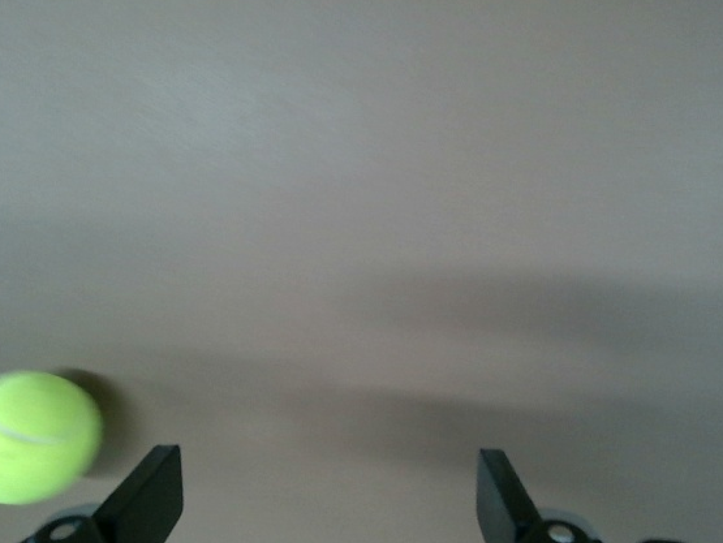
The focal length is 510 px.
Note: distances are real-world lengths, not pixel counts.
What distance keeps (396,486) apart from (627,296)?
15.7 centimetres

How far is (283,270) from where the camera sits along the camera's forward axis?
0.263 metres

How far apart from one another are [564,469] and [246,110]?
0.250 m

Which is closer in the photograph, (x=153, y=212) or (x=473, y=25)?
(x=473, y=25)

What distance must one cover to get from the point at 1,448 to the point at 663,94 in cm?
35.3

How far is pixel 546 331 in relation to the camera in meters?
0.256

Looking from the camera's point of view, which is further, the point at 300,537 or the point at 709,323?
the point at 300,537

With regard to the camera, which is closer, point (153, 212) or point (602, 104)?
point (602, 104)

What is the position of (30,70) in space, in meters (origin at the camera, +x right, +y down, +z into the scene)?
(-0.171, -0.104, 0.261)

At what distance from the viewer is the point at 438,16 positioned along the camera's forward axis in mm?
242

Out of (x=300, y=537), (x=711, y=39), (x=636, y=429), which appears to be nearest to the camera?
(x=711, y=39)

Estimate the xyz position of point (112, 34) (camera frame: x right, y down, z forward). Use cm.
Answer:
(-12.6, -12.0, 25.5)

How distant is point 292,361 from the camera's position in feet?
0.880

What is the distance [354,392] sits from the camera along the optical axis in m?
0.268

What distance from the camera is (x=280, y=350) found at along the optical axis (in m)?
0.268

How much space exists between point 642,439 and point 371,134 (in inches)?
8.30

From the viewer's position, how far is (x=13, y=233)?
27.2 cm

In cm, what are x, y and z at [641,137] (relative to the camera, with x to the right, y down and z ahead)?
(13.5, -6.5, 24.1)

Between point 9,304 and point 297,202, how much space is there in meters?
0.171

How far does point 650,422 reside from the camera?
25.8 cm

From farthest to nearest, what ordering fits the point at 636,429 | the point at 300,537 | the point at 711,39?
the point at 300,537 → the point at 636,429 → the point at 711,39

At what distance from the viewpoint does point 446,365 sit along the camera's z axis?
262 millimetres

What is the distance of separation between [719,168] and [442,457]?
0.657 ft
